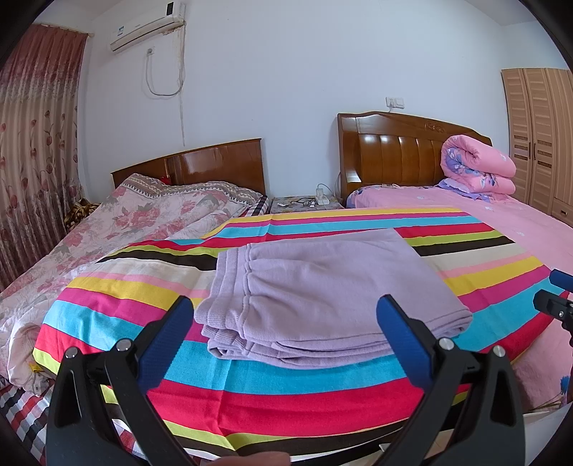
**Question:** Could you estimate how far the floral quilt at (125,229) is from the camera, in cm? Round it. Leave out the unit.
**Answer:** 118

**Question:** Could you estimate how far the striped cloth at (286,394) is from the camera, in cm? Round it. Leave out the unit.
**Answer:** 18

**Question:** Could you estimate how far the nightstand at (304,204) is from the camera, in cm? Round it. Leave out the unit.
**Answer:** 154

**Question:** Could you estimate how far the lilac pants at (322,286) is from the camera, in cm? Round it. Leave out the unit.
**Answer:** 27

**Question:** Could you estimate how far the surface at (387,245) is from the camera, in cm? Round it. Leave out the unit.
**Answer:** 35

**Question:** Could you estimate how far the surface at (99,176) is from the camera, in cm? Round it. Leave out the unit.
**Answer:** 161

